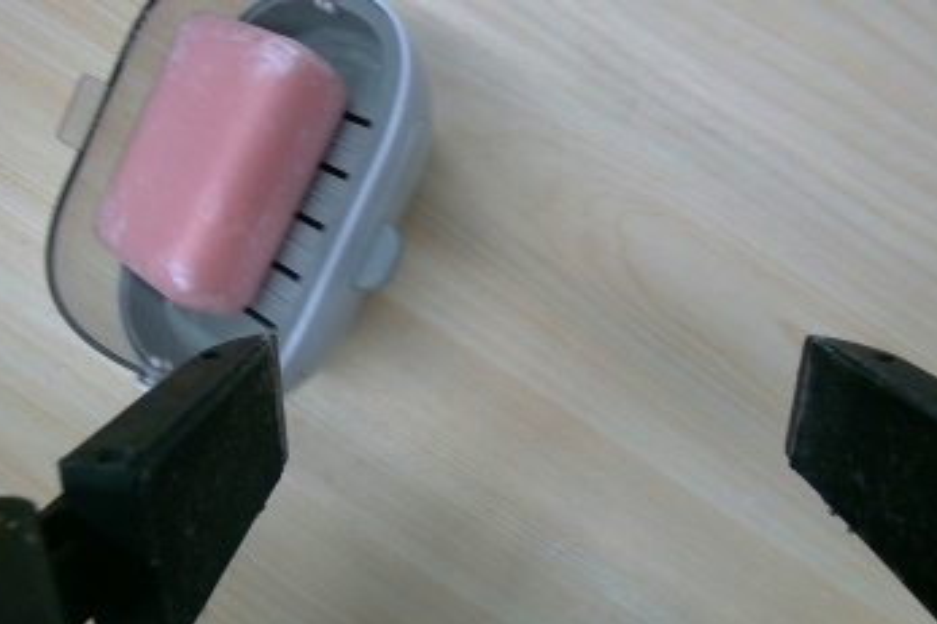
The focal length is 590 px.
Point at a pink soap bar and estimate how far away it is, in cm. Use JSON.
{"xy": [241, 114], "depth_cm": 15.9}
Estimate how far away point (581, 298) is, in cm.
21.5
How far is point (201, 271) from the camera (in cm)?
16.3
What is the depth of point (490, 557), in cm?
22.2
